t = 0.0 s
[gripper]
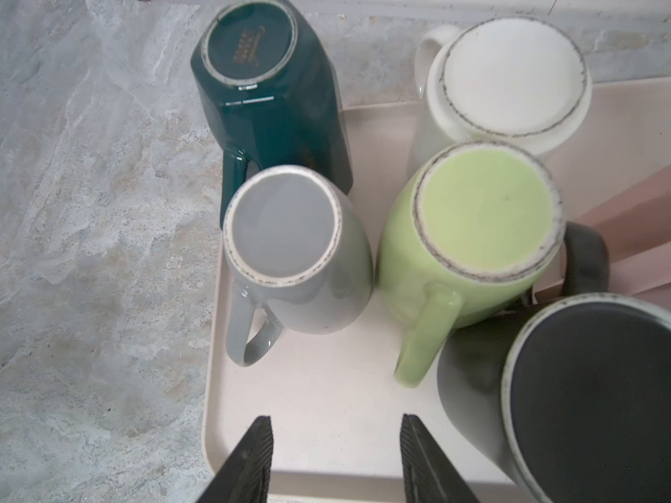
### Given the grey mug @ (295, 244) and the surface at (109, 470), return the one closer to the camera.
the grey mug @ (295, 244)

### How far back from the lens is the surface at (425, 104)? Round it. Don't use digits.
seventeen centimetres

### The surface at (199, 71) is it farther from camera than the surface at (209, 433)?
no

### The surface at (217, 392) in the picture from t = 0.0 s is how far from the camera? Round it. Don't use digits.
twenty-one centimetres

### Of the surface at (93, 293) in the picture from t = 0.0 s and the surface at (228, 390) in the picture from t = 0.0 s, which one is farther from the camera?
the surface at (93, 293) in the picture from t = 0.0 s

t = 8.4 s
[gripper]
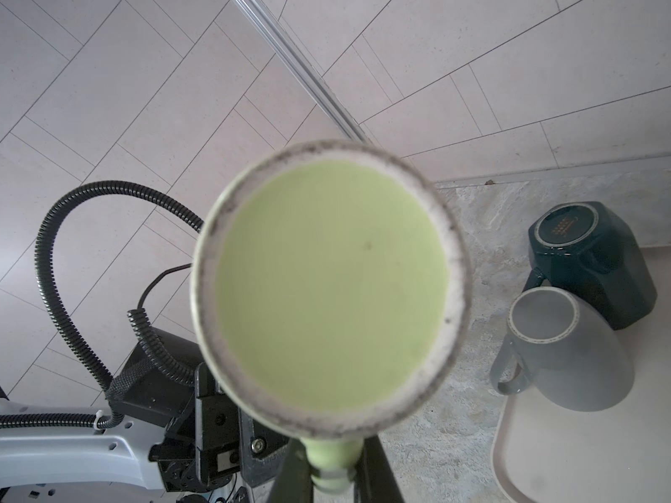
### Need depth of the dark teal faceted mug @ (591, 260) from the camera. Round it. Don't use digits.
twenty-four centimetres

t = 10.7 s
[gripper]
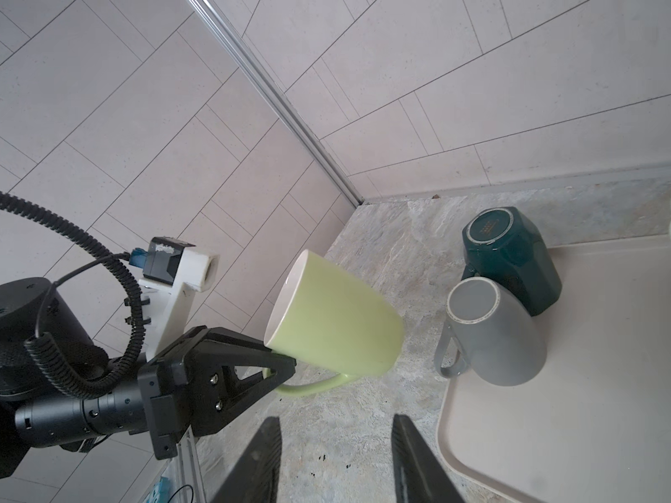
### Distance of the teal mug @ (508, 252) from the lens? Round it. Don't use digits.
twenty-nine centimetres

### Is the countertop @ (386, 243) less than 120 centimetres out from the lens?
yes

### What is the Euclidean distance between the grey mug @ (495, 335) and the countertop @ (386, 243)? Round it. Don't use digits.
forty centimetres

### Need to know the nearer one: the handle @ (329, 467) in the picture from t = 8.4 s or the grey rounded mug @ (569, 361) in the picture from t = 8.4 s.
the handle

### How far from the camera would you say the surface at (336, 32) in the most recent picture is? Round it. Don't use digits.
fifty-one centimetres

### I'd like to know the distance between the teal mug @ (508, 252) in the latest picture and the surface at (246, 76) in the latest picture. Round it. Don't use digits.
seventy-three centimetres

